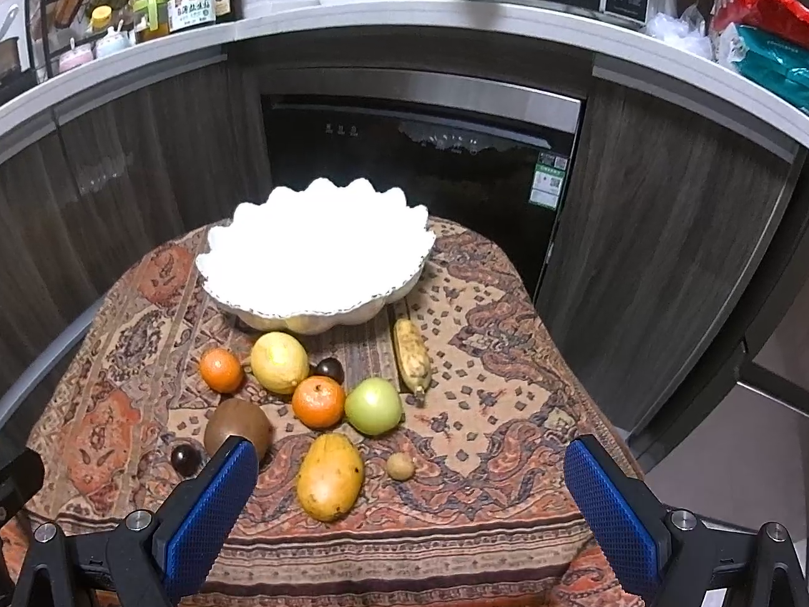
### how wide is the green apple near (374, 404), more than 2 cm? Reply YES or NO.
YES

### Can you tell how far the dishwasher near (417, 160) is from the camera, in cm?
59.6 cm

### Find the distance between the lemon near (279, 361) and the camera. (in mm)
330 mm

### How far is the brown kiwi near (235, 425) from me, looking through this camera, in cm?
28.3 cm

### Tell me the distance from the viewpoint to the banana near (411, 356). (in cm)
36.5 cm

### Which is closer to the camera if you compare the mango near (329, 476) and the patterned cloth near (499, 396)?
the mango

